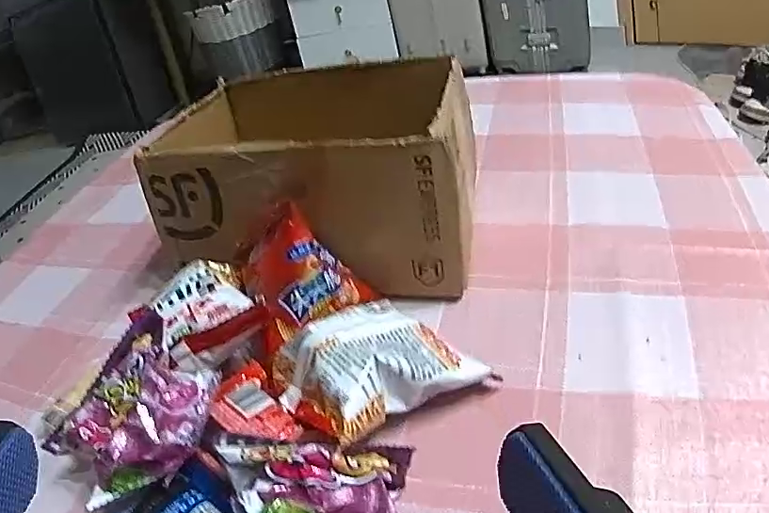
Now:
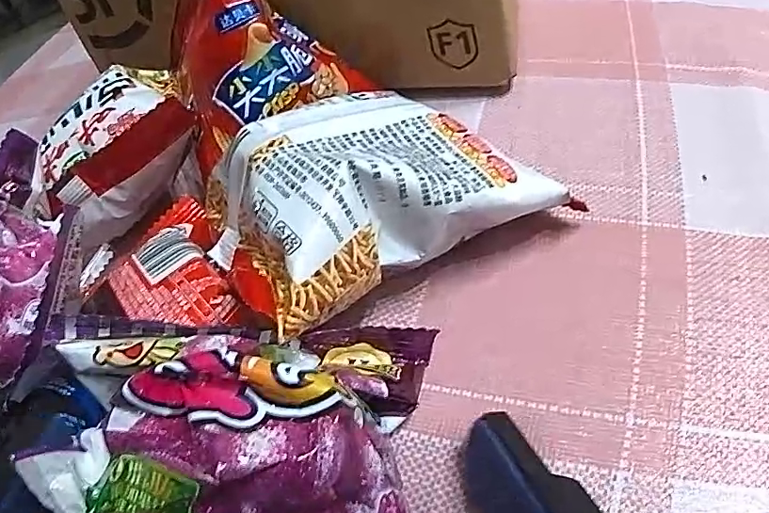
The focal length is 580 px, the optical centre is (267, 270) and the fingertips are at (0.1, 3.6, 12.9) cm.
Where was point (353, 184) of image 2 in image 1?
[375, 368]
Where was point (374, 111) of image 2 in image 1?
[382, 321]
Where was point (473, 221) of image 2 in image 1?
[436, 389]
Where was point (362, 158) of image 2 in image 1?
[380, 353]
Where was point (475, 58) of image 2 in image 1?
[441, 280]
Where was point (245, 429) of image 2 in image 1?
[334, 488]
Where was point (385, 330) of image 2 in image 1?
[384, 447]
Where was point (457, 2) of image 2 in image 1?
[434, 245]
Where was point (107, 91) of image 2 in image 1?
[203, 285]
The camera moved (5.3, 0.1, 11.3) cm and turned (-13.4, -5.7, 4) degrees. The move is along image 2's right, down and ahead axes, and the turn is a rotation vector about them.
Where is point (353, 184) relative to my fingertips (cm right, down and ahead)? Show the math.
Same point in image 1: (375, 368)
Lens distortion: small
Without the rotation = (375, 368) rotated by (13.4, 5.7, -4) degrees = (437, 222)
Shift in x = 437 - 353 = 84 px
Pixels from centre = 437 - 267 = 170 px
Depth = (focal length * move right - pixels from centre * move ahead) / shift = (580 * 5.3 - 170 * 11.3) / 84 = (3074 - 1921) / 84 = 1153 / 84 = 13.7 cm
Right of the camera = (x - centre x) * depth / focal length = (353 - 267) * 13.7 / 580 = 2.0 cm
Down from the camera = (y - centre y) * depth / focal length = (184 - 270) * 13.7 / 580 = -2.0 cm
Offset = (right, down, depth) - fingertips = (2.0, -2.0, 13.7) - (0.1, 3.6, 12.9) = (1.9, -5.6, 0.8) cm
Would closing now pinch that exact spot? no
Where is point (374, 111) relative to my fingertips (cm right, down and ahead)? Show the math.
Same point in image 1: (382, 321)
Lens distortion: small
Without the rotation = (382, 321) rotated by (13.4, 5.7, -4) degrees = (443, 174)
Shift in x = 443 - 374 = 69 px
Pixels from centre = 443 - 267 = 176 px
Depth = (focal length * move right - pixels from centre * move ahead) / shift = (580 * 5.3 - 176 * 11.3) / 69 = (3074 - 1988.8) / 69 = 1085.2 / 69 = 15.7 cm
Right of the camera ≈ 3.0 cm
Down from the camera ≈ -4.5 cm
Offset = (right, down, depth) - fingertips = (3.0, -4.5, 15.7) - (0.1, 3.6, 12.9) = (2.9, -8.1, 2.8) cm
Would closing now pinch that exact spot? no
